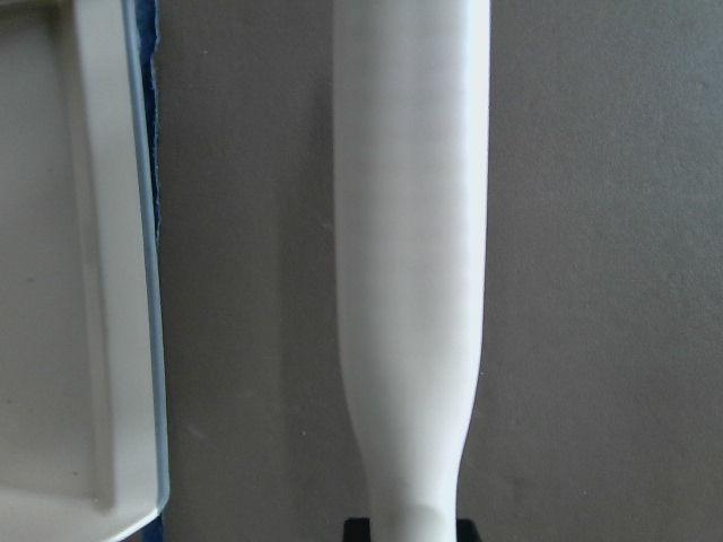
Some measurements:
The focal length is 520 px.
Q1. Give me the range from the camera to point (172, 104). I need it in m.
A1. Roughly 0.224 m.

Q2. Estimate the camera's range to point (106, 267). I need it in m.
A2. Depth: 0.227 m.

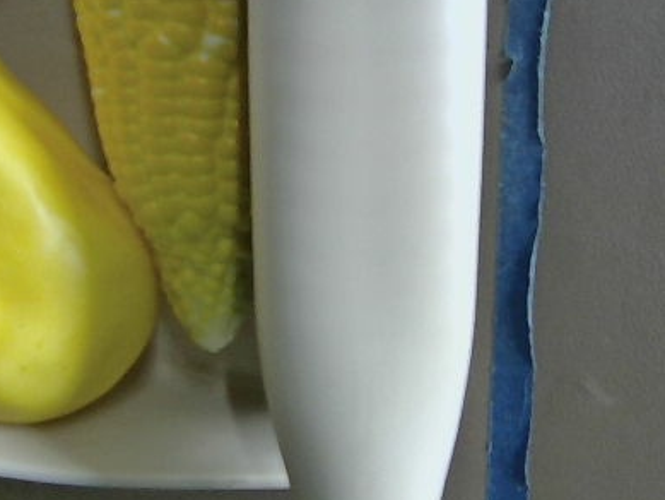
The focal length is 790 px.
Q3. Give me the range from the camera to point (371, 309). I need it in m.
A3. Roughly 0.109 m.

Q4. Estimate the camera's range to point (385, 434). I need it in m.
A4. Depth: 0.111 m.

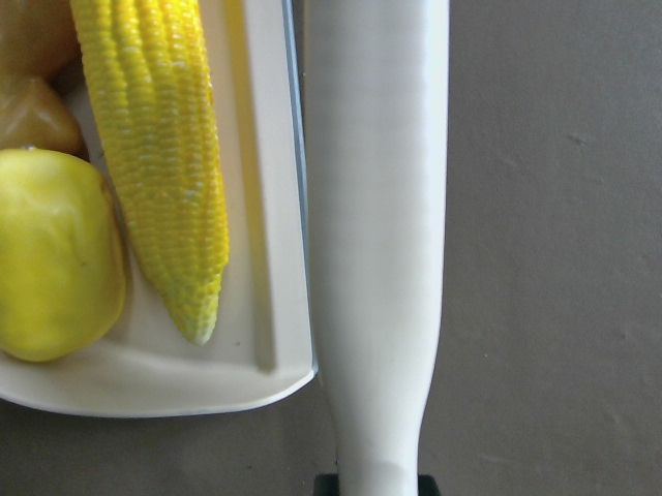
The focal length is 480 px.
Q5. Give me the range from the camera to point (22, 346). I need it in m.
A5. Roughly 0.199 m.

Q6. Estimate the camera's range to point (37, 131). I need it in m.
A6. Depth: 0.215 m.

